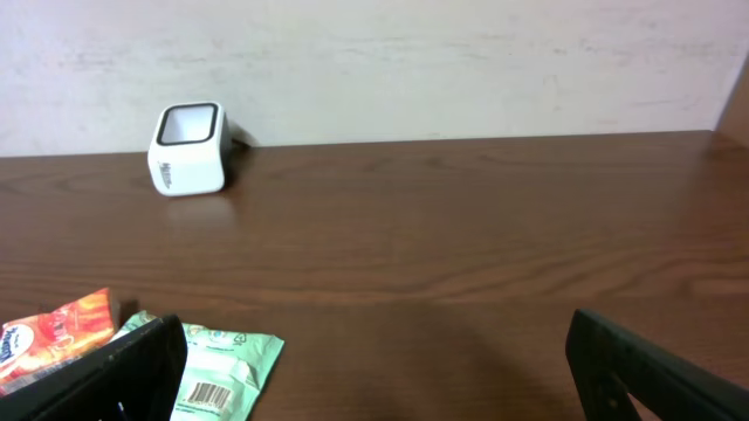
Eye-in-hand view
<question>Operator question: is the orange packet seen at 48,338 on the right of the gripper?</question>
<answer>no</answer>
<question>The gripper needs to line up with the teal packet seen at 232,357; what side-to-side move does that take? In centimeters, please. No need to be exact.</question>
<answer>To line the gripper up with the teal packet seen at 232,357, it needs to move 9 centimeters to the left.</answer>
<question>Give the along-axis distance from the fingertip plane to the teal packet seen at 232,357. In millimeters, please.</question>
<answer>Only counting the approach direction, the teal packet seen at 232,357 is forward of the fingertip plane by 117 millimeters.</answer>
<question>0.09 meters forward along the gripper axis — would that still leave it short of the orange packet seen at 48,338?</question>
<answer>yes</answer>
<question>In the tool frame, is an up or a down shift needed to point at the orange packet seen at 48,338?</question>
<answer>To aim directly at the orange packet seen at 48,338, the end effector must shift, in its own frame, down.</answer>
